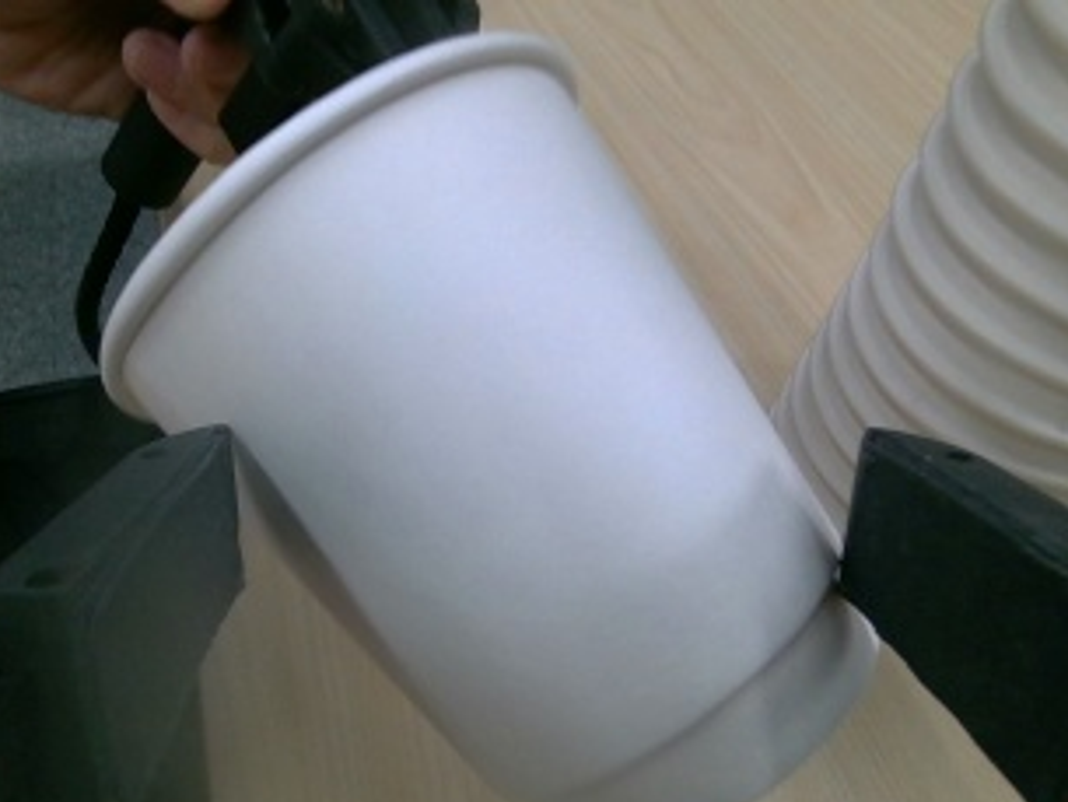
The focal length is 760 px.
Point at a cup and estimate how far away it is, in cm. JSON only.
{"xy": [484, 457], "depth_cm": 9.6}
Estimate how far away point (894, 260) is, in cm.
17.0
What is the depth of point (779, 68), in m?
0.363
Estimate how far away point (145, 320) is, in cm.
9.4
